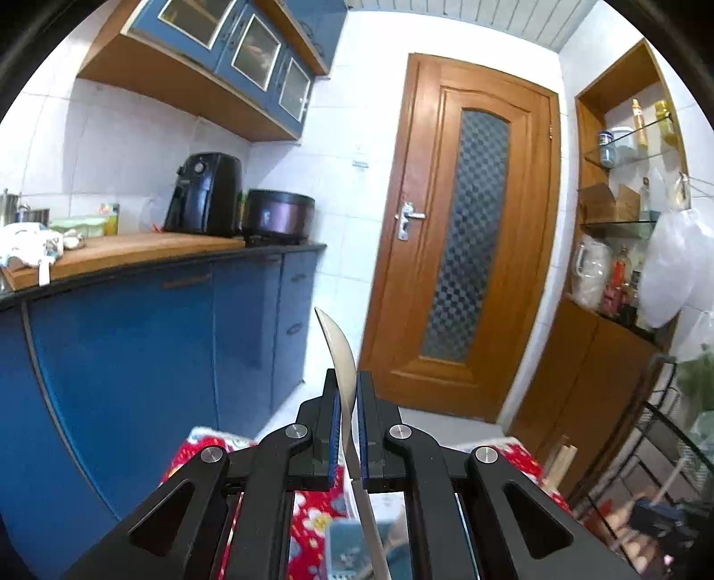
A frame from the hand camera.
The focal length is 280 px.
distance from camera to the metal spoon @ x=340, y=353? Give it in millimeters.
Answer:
Maybe 114 mm.
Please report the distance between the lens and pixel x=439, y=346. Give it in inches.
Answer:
Close to 52.2 in.
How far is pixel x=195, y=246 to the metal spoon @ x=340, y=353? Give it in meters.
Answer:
Straight line: 0.521 m.
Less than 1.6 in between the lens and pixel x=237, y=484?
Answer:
no
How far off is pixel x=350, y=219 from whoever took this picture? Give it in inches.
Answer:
Maybe 50.6 in.
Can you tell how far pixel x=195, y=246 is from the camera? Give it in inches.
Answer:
Close to 19.6 in.
